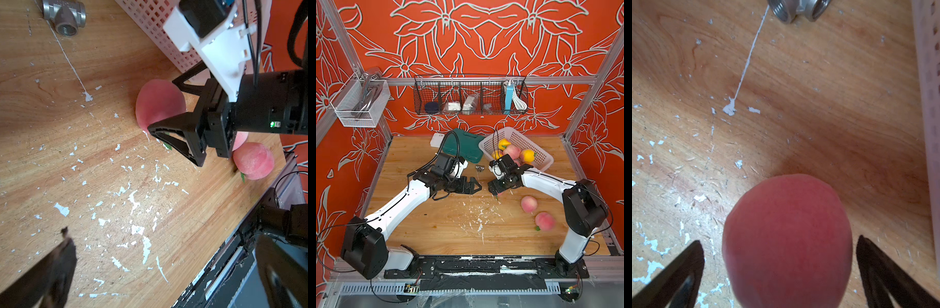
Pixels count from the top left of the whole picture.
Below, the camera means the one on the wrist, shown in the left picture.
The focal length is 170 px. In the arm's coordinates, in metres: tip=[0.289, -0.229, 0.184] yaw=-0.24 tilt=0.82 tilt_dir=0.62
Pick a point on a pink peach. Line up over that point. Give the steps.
Pink peach: pixel (159, 92)
Spot straight below the gripper: (89, 203)
Gap right in the picture ≈ 0.070 m
Gap up in the picture ≈ 0.136 m
Picture right, in the arm's axes = (cos(yaw), sin(yaw)) = (cos(-0.24), sin(-0.24)) = (0.971, -0.238)
Picture up, in the arm's axes = (-sin(yaw), cos(yaw)) = (0.238, 0.971)
Move = gap right · picture right + gap up · picture up = 0.070 · (0.971, -0.238) + 0.136 · (0.238, 0.971) = (0.100, 0.115) m
Target = tip + move = (0.289, -0.229) + (0.100, 0.115) = (0.389, -0.114) m
Length of the move = √(0.100² + 0.115²) = 0.152 m
Lined up before moving (within 0.02 m)? 0.152 ≥ 0.02, so no
